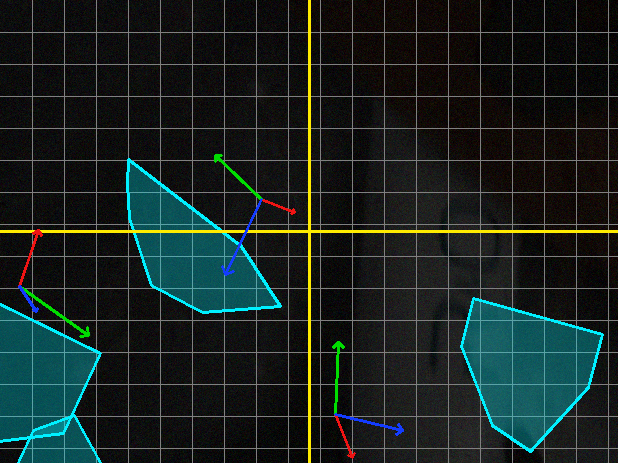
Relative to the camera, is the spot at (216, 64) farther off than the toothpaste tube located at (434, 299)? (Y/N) Y
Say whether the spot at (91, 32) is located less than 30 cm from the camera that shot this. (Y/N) Y
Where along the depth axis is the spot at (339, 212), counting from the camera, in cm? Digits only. 11
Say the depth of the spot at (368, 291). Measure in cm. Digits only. 9
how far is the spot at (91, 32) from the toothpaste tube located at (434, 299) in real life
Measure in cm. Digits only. 10
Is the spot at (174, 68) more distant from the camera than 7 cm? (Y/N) Y
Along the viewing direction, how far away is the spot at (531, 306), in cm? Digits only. 11
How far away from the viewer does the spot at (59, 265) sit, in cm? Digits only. 11
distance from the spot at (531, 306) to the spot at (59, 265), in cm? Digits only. 10
